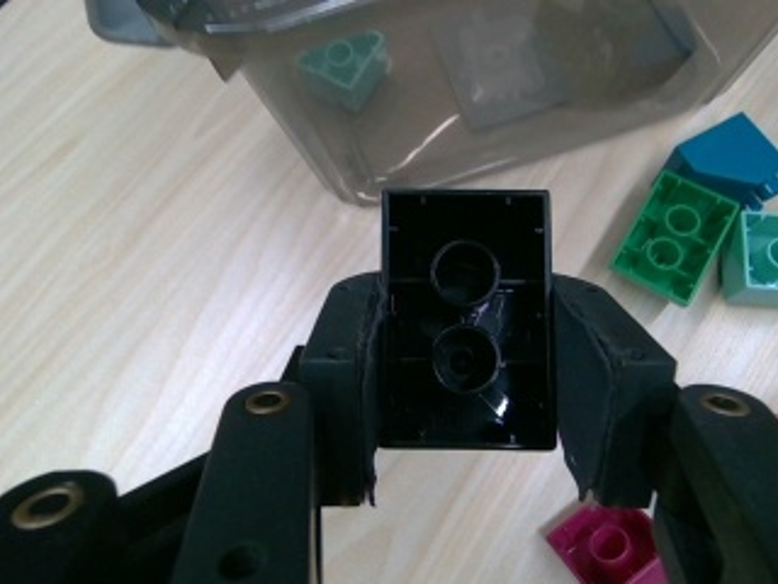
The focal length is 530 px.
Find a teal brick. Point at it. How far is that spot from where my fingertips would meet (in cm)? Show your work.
Where the fingertips would meet: at (465, 322), depth: about 11.2 cm
Teal brick: at (344, 66), depth: about 14.8 cm
Ahead = object depth - fingertip depth = 14.8 - 11.2 = 3.6 cm
Right of the fingertips: about -3.1 cm
Down from the fingertips: about -7.0 cm
Distance = sqrt(ahead^2 + right^2 + down^2) = sqrt(3.6^2 + (-3.1)^2 + (-7.0)^2) = 8.5 cm
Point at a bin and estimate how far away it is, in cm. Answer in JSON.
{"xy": [487, 110], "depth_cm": 19.2}
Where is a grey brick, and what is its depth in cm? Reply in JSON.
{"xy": [499, 76], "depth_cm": 17.4}
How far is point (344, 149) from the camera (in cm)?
18.9
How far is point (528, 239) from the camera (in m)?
0.101
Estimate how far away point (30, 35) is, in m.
0.304
